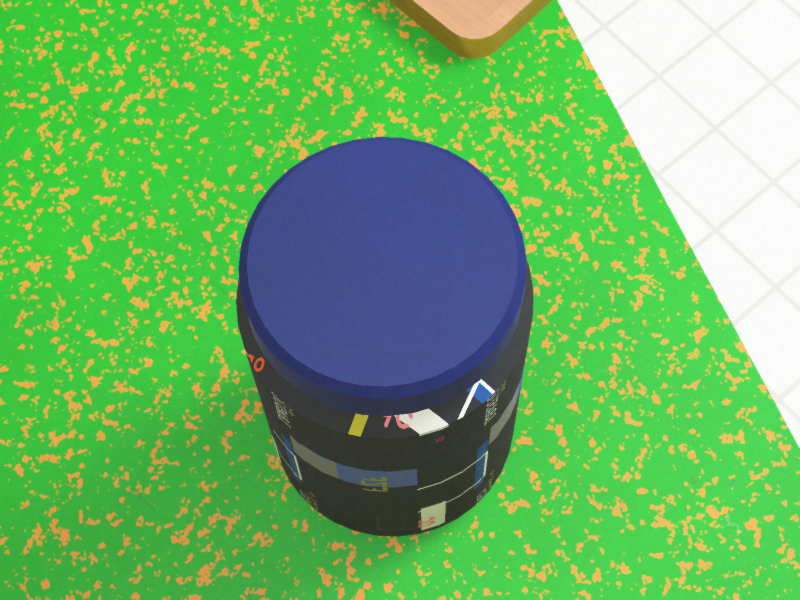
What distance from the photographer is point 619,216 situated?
44.5cm

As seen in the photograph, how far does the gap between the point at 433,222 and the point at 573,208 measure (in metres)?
0.134

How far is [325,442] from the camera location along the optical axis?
0.335 m

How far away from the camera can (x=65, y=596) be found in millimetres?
403

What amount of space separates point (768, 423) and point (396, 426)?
5.61 inches

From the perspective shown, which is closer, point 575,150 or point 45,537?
point 45,537

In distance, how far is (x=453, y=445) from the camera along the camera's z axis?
340mm

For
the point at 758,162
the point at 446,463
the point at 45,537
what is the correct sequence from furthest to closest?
1. the point at 758,162
2. the point at 45,537
3. the point at 446,463

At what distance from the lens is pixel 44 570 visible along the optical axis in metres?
0.405

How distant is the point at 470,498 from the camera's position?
15.48 inches

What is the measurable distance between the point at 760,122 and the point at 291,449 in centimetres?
18.9

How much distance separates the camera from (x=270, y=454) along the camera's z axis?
41.7 cm

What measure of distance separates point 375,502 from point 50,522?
0.099 metres

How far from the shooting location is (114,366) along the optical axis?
1.406ft

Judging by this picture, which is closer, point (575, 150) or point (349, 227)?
point (349, 227)

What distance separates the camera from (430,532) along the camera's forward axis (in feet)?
1.338

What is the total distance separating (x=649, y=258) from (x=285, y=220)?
6.04 inches

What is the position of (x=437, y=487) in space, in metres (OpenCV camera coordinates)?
(0.009, 0.046, 0.365)

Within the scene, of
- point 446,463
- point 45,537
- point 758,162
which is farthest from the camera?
point 758,162

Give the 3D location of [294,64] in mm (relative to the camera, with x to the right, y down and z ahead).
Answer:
(-33, -74, 468)

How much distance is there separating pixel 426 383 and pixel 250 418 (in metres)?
0.126

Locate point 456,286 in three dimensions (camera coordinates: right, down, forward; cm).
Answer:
(1.2, -0.3, 31.4)
